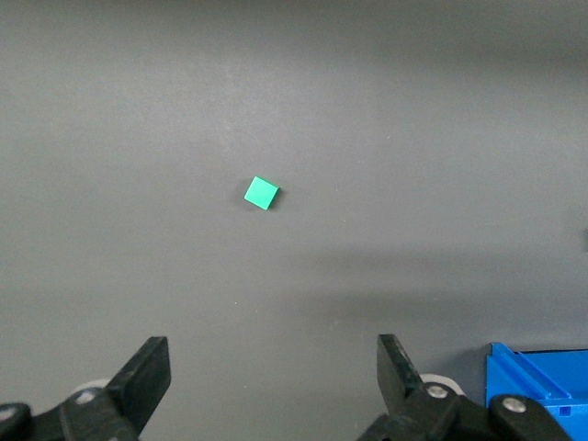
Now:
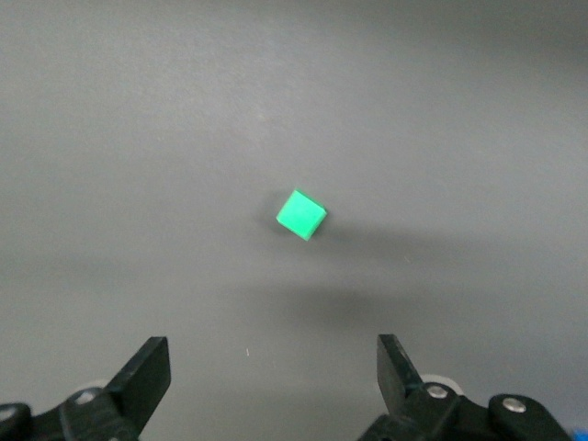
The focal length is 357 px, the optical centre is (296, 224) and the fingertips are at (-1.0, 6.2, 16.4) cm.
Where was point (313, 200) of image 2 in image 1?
[270, 182]
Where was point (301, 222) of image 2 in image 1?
[262, 198]
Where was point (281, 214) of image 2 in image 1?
[247, 194]
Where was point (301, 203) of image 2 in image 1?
[260, 184]
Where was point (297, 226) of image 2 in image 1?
[258, 201]
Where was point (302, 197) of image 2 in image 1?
[262, 181]
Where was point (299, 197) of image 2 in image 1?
[260, 181]
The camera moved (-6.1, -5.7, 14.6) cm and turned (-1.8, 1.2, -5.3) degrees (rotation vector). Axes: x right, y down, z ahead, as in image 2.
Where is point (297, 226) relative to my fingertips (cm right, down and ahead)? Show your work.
Match in image 1: (258, 201)
Lens distortion: small
Without the rotation = (258, 201) rotated by (1.8, -1.2, 5.3) degrees = (253, 186)
Disparity in x = 253 - 297 = -44 px
Pixels from centre = 253 - 296 = -43 px
Depth = (focal length * move right - pixels from centre * move ahead) / disparity = (357 * (-6.1) - (-43) * 14.6) / (-44) = (-2177.7 - (-627.8)) / (-44) = -1549.9 / (-44) = 35.2 cm
Right of the camera = (x - centre x) * depth / focal length = (297 - 296) * 35.2 / 357 = 0.1 cm
Down from the camera = (y - centre y) * depth / focal length = (226 - 224) * 35.2 / 357 = 0.2 cm
From the fingertips = (right, down, depth) - fingertips = (0.1, 0.2, 35.2) - (-1.0, 6.2, 16.4) = (1.1, -6.0, 18.8) cm
Between the fingers? no
